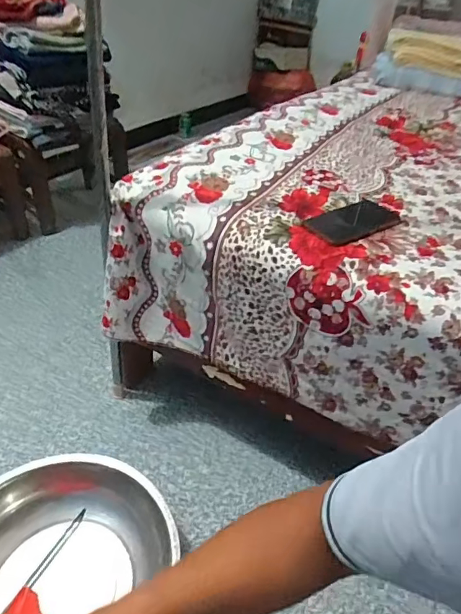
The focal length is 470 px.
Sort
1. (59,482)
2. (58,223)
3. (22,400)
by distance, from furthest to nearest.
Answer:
1. (58,223)
2. (22,400)
3. (59,482)

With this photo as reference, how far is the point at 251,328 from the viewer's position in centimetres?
79.1

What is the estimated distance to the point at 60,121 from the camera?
1433 millimetres

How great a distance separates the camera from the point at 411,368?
0.658m

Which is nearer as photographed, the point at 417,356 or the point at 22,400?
the point at 417,356

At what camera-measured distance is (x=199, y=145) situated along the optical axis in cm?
97.1

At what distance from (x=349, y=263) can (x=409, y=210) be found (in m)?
0.245

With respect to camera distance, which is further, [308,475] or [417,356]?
[308,475]

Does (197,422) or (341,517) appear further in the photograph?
(197,422)

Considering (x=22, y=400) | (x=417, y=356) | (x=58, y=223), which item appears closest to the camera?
(x=417, y=356)

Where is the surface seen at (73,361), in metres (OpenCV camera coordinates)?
(-0.391, 0.135, 1.160)

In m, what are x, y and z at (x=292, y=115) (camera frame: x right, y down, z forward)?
(0.158, -0.486, 1.183)

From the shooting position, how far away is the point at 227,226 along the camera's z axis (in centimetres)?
77.0

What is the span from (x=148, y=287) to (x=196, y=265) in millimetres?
128

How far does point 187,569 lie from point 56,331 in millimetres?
964

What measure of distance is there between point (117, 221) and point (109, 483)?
0.467 meters

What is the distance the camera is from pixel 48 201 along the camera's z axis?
5.570 ft

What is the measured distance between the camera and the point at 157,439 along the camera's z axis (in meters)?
1.002

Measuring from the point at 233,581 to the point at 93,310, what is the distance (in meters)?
1.051

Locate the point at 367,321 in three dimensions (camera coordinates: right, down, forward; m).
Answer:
(0.195, 0.021, 0.663)

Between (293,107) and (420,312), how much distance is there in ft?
2.646

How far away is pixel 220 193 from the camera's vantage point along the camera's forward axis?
834mm

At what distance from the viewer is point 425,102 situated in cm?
144.4
